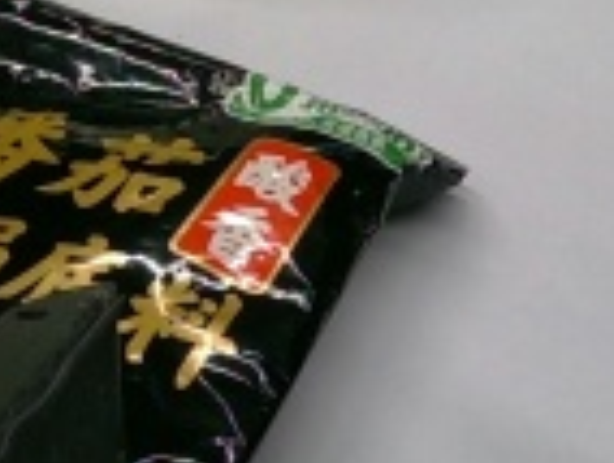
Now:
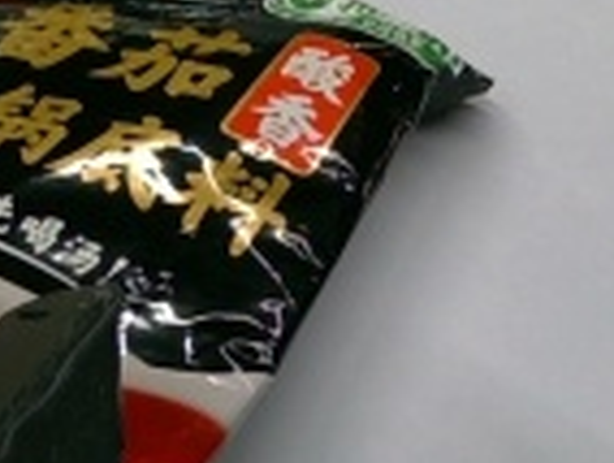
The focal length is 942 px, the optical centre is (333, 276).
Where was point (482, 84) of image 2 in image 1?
[453, 175]
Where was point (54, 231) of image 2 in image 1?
out of view
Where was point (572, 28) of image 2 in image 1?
[554, 104]
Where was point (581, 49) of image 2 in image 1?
[563, 127]
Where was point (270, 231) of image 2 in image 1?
[219, 358]
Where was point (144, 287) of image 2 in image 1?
hidden
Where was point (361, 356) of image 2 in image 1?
out of view
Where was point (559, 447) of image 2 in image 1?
out of view
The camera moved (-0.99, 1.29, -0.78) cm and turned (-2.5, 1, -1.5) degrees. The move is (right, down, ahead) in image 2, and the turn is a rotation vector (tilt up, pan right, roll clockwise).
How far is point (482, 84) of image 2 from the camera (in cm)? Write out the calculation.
In image 1: (453, 175)
Lens distortion: small
Without the rotation = (453, 175) rotated by (2.5, -1, 1.5) degrees = (440, 136)
Parallax in y = 136 - 84 = 52 px
Pixels from centre = 136 - 276 = -140 px
Depth = (focal length × move down - pixels from centre × move ahead) / parallax = (942 × 1.29 - (-140) × (-0.78)) / 52 = (1215.18 - 109.2) / 52 = 1105.98 / 52 = 21.3 cm
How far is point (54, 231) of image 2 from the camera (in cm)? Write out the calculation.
In image 1: out of view, so can't triangulate
Depth ≈ 14.5 cm
